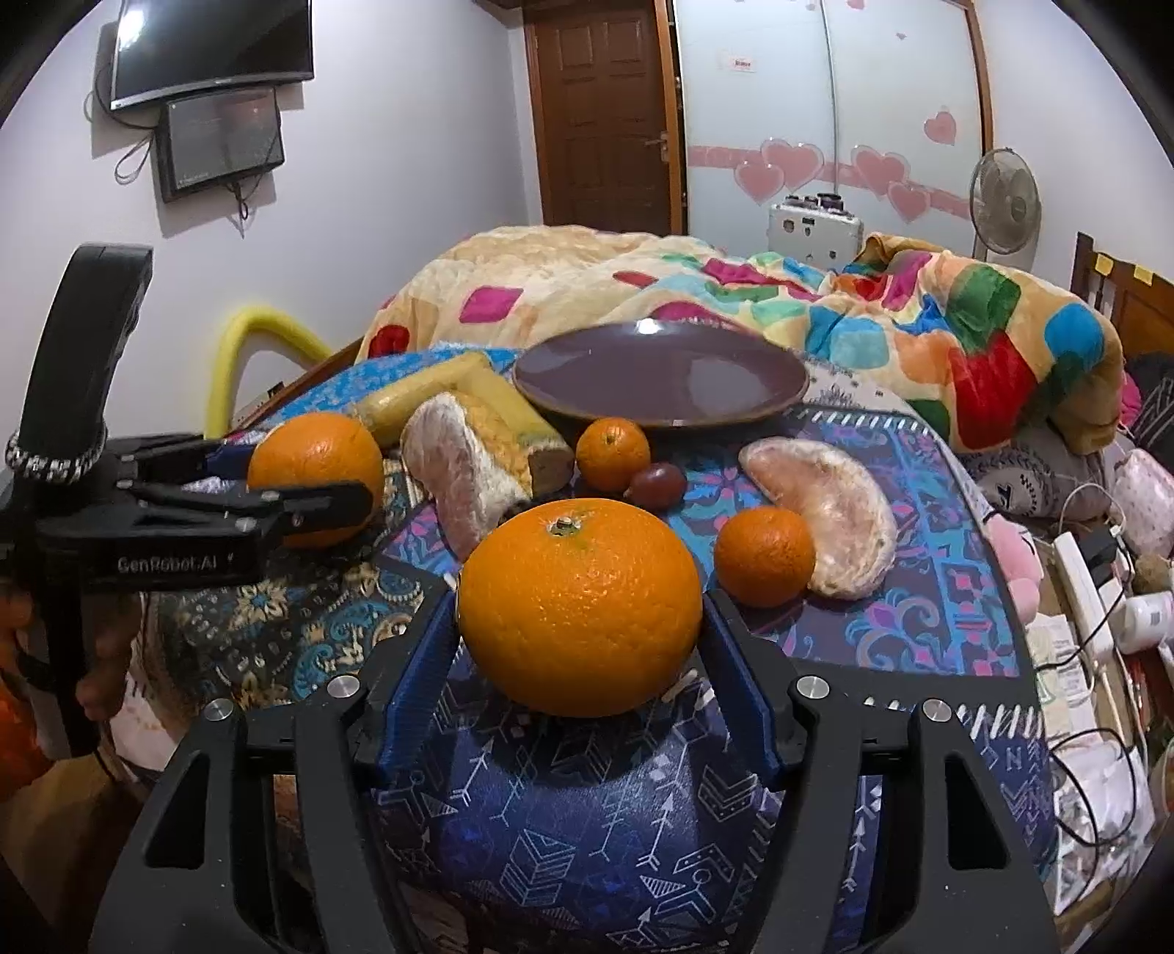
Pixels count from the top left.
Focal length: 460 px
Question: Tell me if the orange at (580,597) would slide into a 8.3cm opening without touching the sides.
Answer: yep

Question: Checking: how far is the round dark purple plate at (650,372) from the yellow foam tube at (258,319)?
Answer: ~49in

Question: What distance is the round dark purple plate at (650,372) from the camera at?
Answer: ~12in

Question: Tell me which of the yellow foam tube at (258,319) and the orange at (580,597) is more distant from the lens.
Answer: the yellow foam tube

